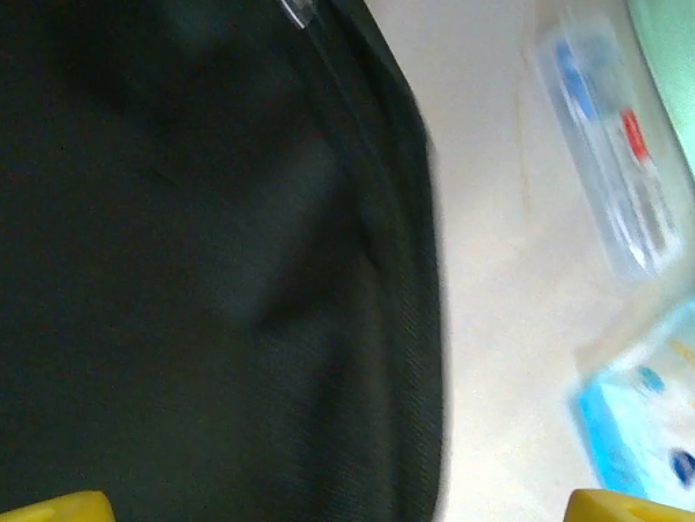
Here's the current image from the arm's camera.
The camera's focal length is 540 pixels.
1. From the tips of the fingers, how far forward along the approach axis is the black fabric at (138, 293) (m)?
~0.071 m
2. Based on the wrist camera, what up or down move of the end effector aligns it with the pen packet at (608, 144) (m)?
up 0.032 m
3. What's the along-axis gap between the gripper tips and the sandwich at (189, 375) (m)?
can't see any sandwich
